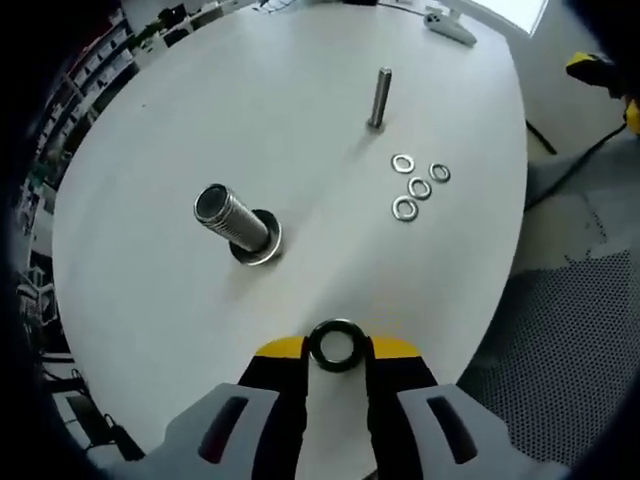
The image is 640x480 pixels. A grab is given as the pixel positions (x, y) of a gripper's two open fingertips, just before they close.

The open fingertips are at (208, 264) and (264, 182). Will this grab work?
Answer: Yes

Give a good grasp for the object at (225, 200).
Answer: [[220, 260], [267, 197]]

